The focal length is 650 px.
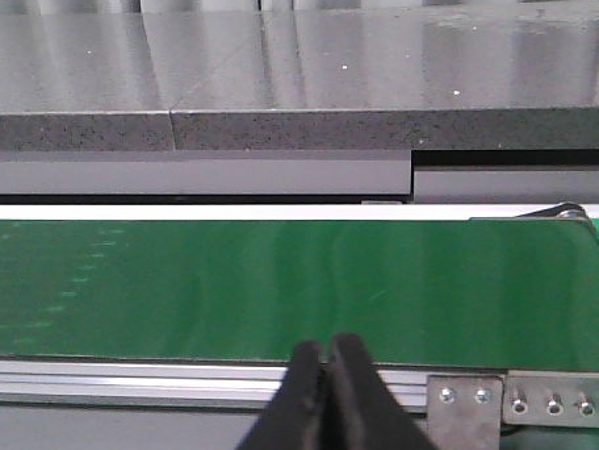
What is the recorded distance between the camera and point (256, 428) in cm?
8.4

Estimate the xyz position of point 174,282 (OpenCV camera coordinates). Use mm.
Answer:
(-72, 33, 378)

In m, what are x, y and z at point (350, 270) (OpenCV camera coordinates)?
(0.030, 0.027, 0.378)

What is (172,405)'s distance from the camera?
0.360 metres

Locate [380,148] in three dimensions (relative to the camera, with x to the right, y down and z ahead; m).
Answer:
(0.074, -0.070, 0.587)

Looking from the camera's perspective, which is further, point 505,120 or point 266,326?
point 505,120

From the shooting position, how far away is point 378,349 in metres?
0.312

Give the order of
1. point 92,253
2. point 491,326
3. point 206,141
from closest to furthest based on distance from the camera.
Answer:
point 491,326 → point 92,253 → point 206,141

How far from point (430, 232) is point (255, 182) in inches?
10.09

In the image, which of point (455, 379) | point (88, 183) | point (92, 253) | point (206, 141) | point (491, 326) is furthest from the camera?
point (88, 183)

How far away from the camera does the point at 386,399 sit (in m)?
0.090

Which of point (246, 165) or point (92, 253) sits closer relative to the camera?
point (92, 253)

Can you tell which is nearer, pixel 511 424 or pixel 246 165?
pixel 511 424

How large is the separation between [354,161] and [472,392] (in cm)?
34.1

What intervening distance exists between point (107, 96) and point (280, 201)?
0.205 metres

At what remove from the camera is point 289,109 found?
58.6 cm

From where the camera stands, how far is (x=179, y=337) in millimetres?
330

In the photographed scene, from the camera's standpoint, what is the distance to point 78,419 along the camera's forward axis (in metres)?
0.385

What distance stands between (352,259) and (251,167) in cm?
25.8

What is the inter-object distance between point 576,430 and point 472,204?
1.099 ft

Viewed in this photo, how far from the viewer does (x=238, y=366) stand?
310 millimetres

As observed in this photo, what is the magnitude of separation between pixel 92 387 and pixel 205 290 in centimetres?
7.8

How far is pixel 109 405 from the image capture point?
0.353 meters
